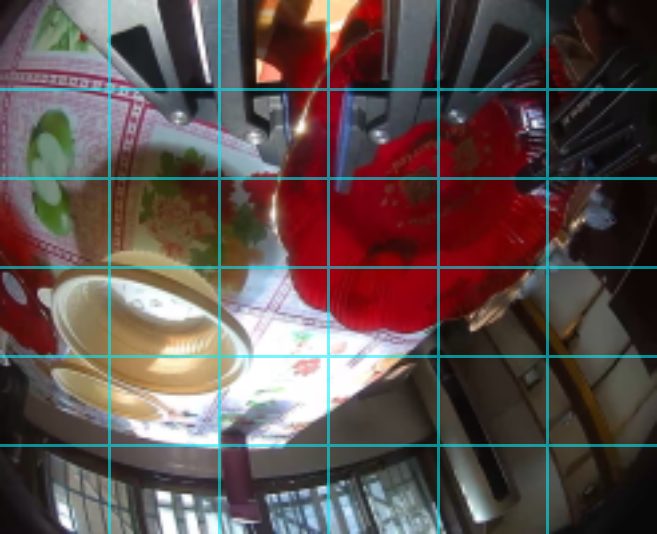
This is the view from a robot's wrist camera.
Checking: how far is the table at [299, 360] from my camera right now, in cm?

24.4

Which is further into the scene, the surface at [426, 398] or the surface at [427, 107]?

surface at [426, 398]

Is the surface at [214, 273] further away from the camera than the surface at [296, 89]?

Yes

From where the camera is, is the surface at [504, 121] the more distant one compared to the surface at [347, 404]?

No

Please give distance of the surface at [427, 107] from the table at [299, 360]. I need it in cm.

24.5

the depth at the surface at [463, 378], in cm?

144.2

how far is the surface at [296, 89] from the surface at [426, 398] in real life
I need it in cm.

192.3

